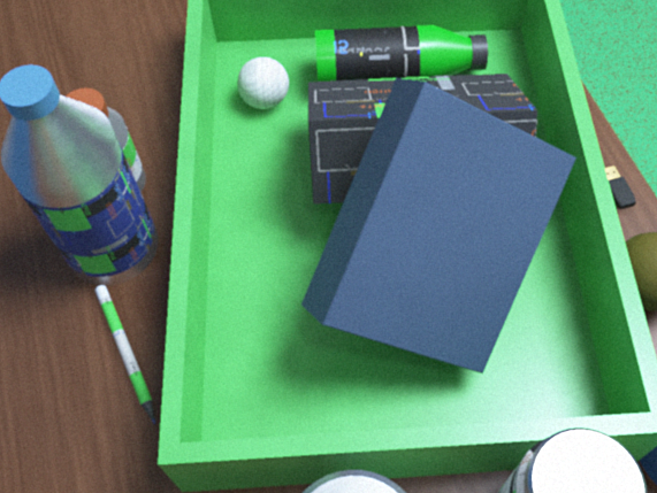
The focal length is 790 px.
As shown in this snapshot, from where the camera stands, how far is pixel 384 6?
26.69 inches

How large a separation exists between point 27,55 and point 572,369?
1.749ft

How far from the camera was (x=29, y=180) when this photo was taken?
1.584 feet

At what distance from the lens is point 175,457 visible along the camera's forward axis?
46.3cm

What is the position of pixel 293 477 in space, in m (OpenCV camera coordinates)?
(-0.021, 0.146, 0.509)

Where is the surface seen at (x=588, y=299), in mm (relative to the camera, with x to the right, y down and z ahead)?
(188, 38, 568)

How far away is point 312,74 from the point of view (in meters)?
0.689

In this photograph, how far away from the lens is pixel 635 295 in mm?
502

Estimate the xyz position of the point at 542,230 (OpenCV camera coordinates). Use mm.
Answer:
(141, -11, 517)

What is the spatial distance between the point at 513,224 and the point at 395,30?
0.223 metres

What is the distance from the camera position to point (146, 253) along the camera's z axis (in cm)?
59.6

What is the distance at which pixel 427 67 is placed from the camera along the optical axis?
641 millimetres

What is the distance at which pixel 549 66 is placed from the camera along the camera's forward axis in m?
0.628

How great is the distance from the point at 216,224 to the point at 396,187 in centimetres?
19.7

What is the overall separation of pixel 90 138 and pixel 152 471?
22.1cm

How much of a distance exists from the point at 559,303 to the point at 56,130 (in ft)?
1.195

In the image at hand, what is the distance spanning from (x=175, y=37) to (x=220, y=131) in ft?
0.393

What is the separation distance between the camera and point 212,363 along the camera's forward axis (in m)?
0.566
